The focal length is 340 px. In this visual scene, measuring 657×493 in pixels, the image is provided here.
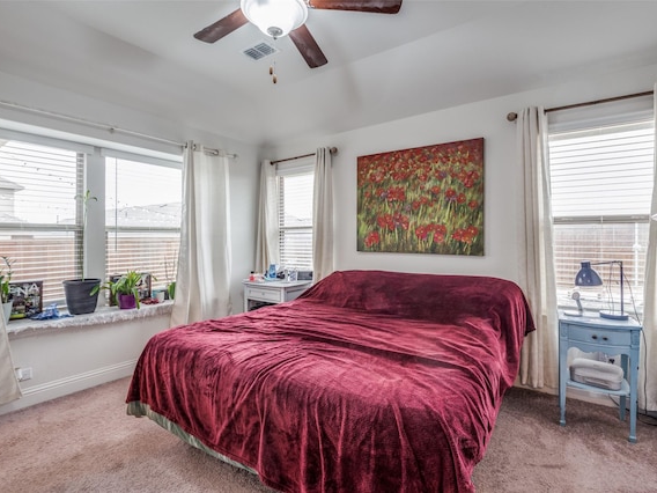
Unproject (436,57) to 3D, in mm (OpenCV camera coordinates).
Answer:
(820, -1428, 2559)

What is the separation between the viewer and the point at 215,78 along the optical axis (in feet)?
9.95

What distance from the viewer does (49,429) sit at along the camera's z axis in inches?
92.0

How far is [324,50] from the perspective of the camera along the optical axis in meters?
2.57

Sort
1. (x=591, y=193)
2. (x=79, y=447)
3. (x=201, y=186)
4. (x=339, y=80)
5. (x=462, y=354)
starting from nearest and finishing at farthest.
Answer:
1. (x=462, y=354)
2. (x=79, y=447)
3. (x=591, y=193)
4. (x=339, y=80)
5. (x=201, y=186)

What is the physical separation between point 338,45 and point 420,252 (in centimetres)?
187

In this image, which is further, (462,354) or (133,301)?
(133,301)

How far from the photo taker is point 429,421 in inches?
43.8

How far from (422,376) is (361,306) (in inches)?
59.0

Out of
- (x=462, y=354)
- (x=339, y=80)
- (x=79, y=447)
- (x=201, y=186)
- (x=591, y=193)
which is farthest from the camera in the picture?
(x=201, y=186)

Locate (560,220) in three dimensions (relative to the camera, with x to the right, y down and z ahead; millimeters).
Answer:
(1816, -203, 2606)

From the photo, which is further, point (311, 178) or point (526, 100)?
point (311, 178)

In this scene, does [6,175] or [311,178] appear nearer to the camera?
[6,175]

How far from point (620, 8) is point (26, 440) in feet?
14.6

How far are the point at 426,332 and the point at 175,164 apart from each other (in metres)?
3.22

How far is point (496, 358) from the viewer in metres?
1.77

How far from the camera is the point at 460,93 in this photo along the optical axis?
2885 mm

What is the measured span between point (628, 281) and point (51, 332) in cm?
438

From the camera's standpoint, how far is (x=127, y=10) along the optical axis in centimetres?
219

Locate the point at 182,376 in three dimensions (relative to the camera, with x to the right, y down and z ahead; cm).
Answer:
(-75, 67, 180)

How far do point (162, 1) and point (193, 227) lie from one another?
2002 mm

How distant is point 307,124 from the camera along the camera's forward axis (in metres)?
3.77

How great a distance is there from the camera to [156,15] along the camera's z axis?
7.31 feet
